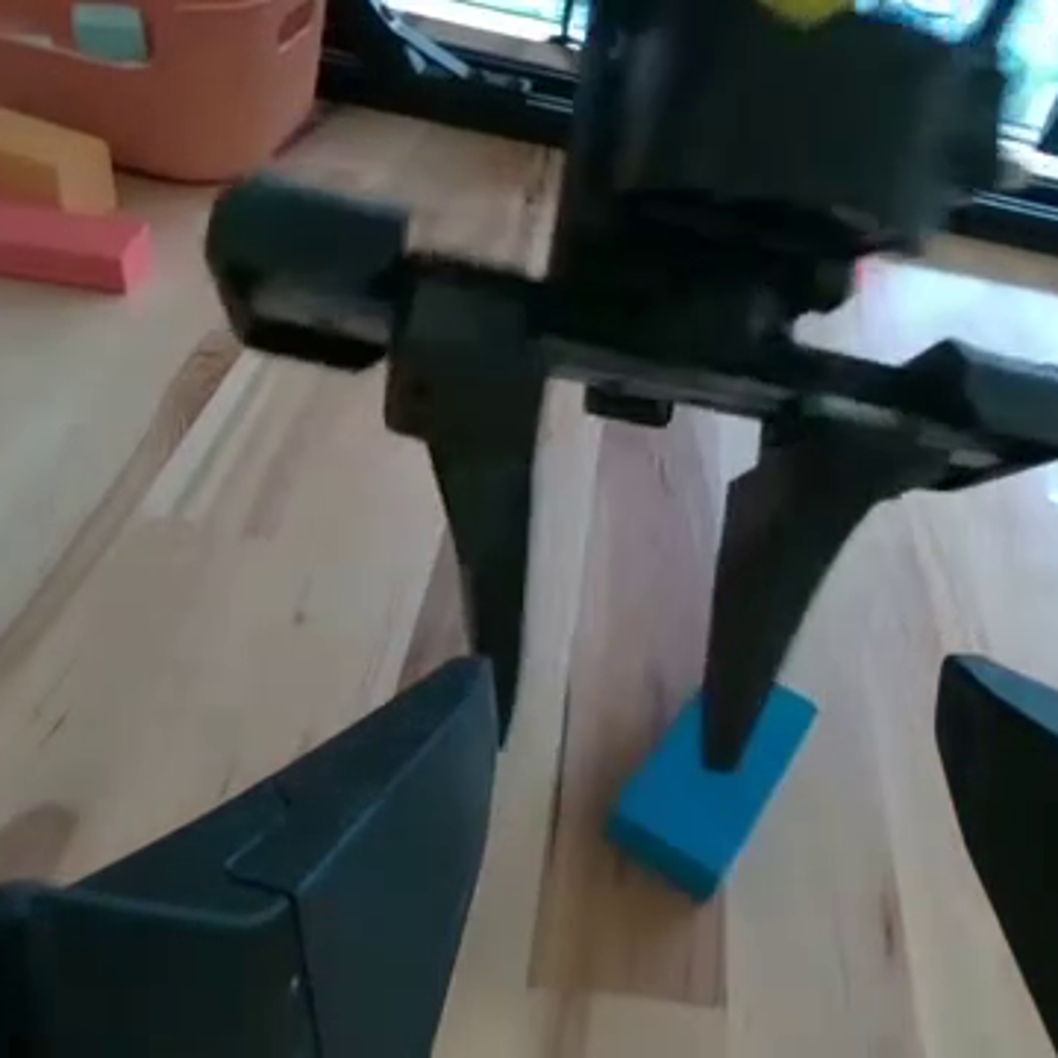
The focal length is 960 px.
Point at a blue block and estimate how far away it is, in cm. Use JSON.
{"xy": [689, 809], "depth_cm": 22.3}
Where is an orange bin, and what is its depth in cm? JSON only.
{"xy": [198, 107], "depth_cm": 39.4}
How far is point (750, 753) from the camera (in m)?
0.238
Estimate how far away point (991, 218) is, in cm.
55.2
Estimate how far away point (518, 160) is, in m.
0.509
